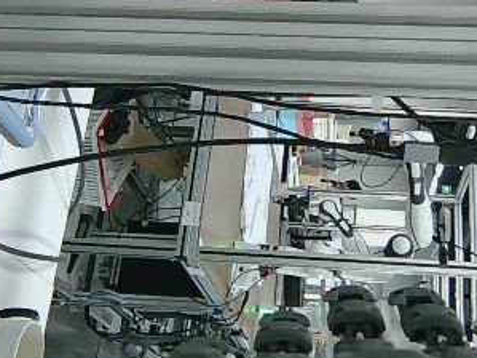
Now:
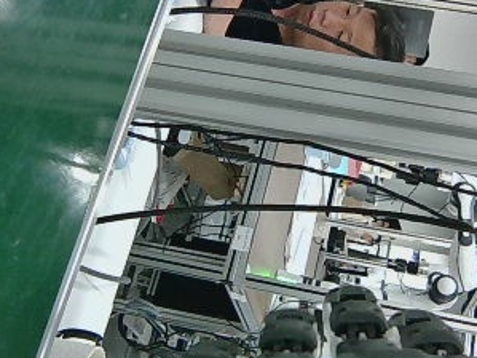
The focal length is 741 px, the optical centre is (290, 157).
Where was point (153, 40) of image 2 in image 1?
out of view
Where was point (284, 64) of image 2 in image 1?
[136, 19]
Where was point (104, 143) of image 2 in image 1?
out of view
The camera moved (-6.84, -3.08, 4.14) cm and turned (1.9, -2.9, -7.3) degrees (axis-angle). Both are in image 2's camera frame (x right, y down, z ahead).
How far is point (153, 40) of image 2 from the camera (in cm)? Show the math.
Same point in image 1: out of view, so can't triangulate
Depth by eye ≈ 37.3 cm
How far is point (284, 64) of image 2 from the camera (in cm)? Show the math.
Same point in image 1: (136, 19)
Lens distortion: small
Corrected for the turn = (136, 19) rotated by (-1.9, 2.9, 7.3) degrees = (192, 30)
Shift in x = 192 − 284 = -92 px
Pixels from centre = 192 − 290 = -98 px
Depth = (focal length × move right − pixels from centre × move ahead) ÷ shift = (741 × (-6.84) − (-98) × 4.14) ÷ (-92) = (-5068.44 − (-405.72)) ÷ (-92) = -4662.72 ÷ (-92) = 50.7 cm
